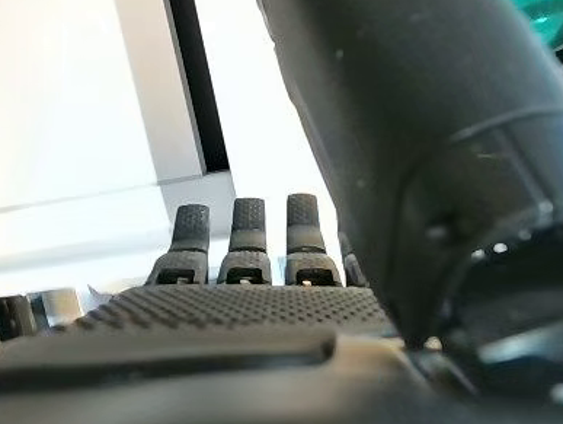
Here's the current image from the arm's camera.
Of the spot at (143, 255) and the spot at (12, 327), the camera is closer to the spot at (143, 255).
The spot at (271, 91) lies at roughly 32.2 centimeters from the camera.
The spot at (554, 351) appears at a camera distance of 5.6 centimeters.
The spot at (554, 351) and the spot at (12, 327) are 49.5 centimeters apart.
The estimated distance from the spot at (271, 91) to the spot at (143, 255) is 16.5 centimeters.
